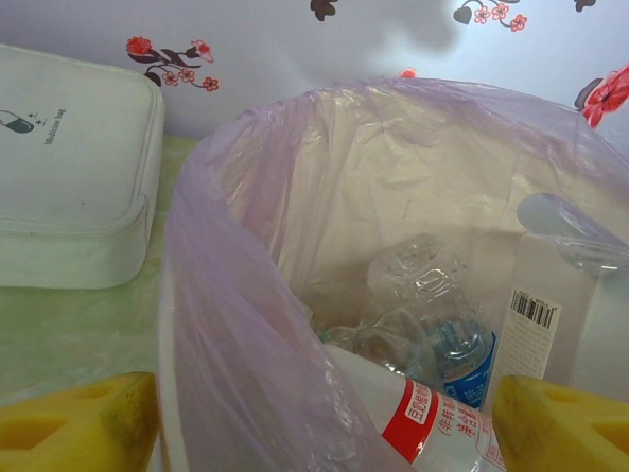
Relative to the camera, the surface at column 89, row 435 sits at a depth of 0.068m.
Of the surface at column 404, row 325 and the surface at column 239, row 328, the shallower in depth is the surface at column 239, row 328.
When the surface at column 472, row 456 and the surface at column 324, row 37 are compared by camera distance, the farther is the surface at column 324, row 37.
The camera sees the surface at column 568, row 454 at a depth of 0.066m.
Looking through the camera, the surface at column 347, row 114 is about 0.205m away.
